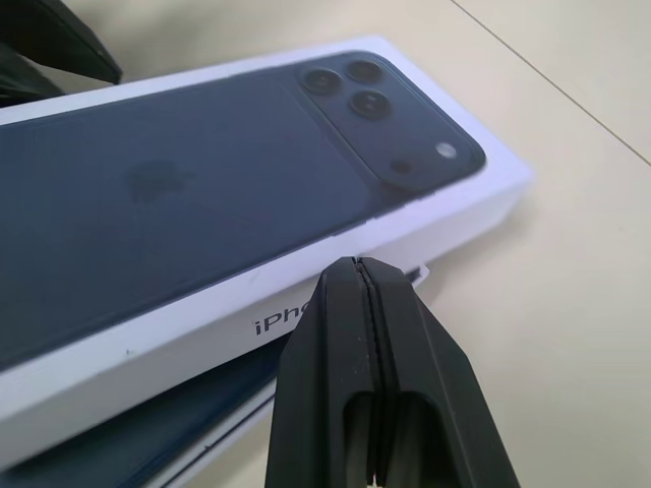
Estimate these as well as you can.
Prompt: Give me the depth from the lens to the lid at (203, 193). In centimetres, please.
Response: Depth: 10.4 centimetres.

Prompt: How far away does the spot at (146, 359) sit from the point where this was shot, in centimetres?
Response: Around 8.4 centimetres.

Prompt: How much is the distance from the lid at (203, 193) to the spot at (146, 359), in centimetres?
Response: They're about 4.3 centimetres apart.

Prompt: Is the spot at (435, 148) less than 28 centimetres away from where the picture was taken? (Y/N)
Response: Y

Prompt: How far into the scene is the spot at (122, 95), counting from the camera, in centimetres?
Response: 12.5 centimetres or so.

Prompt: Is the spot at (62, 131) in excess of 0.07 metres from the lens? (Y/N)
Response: Y

